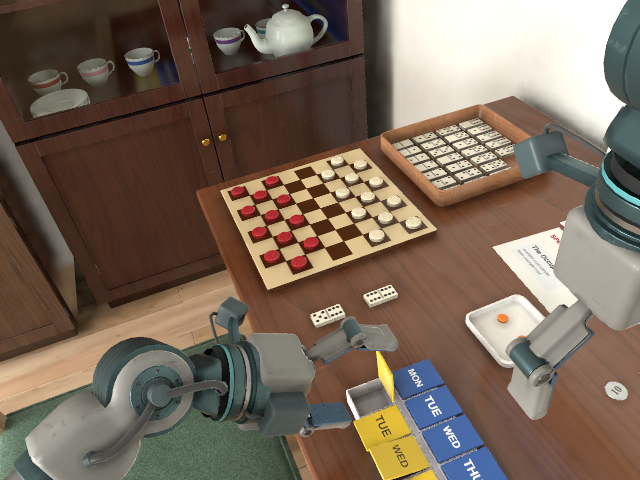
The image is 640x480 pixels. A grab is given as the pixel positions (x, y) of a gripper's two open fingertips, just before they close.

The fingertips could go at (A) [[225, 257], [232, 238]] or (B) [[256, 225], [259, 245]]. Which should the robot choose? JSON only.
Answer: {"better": "B", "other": "misses"}

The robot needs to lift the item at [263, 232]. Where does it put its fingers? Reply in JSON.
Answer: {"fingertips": [[255, 244], [262, 225]]}

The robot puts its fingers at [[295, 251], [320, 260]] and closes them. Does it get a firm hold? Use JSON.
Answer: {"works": false, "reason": "misses"}

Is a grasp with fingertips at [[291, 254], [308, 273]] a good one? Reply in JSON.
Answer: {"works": true}

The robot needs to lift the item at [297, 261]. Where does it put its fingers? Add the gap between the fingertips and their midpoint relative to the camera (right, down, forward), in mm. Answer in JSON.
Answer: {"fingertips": [[286, 275], [311, 253]], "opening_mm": 58, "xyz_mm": [-31, 36, 806]}

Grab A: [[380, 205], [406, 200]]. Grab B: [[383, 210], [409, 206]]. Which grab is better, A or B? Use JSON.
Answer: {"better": "A", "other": "slips"}

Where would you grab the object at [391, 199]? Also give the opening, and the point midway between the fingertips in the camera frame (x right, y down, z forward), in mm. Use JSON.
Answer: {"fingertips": [[374, 207], [412, 198]], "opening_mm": 65, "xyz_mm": [122, -62, 896]}

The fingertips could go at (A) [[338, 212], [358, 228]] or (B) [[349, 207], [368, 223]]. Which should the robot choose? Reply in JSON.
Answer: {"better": "B", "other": "misses"}

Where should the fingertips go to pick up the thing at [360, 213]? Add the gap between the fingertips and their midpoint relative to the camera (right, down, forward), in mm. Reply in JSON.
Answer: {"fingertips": [[344, 215], [372, 214]], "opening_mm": 45, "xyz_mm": [63, -41, 881]}

